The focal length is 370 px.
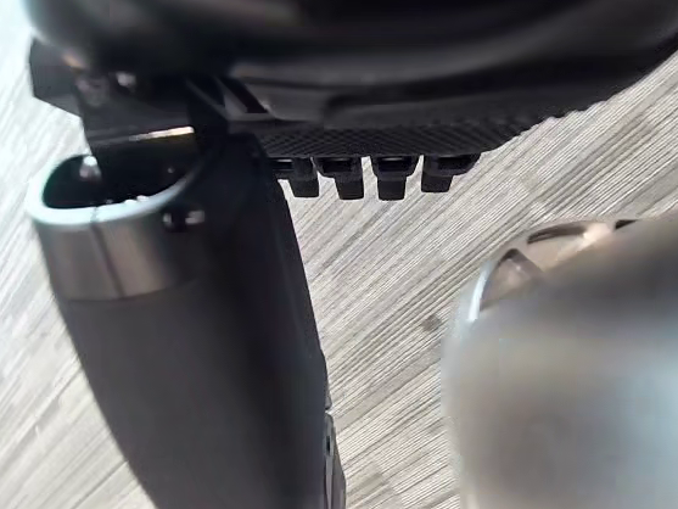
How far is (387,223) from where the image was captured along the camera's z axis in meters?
0.642

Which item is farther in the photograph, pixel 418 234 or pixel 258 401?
pixel 418 234

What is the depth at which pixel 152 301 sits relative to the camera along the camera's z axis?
1.66 inches

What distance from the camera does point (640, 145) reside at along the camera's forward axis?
47.6cm

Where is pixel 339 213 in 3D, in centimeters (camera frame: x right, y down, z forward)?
(0.2, -7.6, 68.9)

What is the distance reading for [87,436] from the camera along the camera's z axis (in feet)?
3.407

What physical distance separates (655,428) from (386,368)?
1.615ft

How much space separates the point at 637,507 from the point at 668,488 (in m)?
0.015

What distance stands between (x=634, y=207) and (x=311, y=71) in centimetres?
59.5

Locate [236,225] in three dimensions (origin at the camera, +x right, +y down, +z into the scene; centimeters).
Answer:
(-1.3, -0.4, 4.6)

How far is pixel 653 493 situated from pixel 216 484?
19.2cm

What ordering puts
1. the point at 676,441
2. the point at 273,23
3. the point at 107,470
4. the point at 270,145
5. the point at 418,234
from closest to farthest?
the point at 273,23 < the point at 270,145 < the point at 676,441 < the point at 418,234 < the point at 107,470

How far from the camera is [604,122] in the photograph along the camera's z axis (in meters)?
0.497

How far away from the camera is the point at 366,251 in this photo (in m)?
0.660

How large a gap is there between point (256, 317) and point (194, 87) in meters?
0.028

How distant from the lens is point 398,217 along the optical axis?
2.078ft

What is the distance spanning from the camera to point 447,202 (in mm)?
594

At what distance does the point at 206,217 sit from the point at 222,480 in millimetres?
41

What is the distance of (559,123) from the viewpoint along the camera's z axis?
1.710ft

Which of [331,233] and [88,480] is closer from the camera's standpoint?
[331,233]

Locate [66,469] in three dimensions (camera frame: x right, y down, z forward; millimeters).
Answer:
(-784, 619, 1086)

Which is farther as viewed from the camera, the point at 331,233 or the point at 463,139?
the point at 331,233

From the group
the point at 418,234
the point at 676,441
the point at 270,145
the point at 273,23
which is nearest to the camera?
the point at 273,23
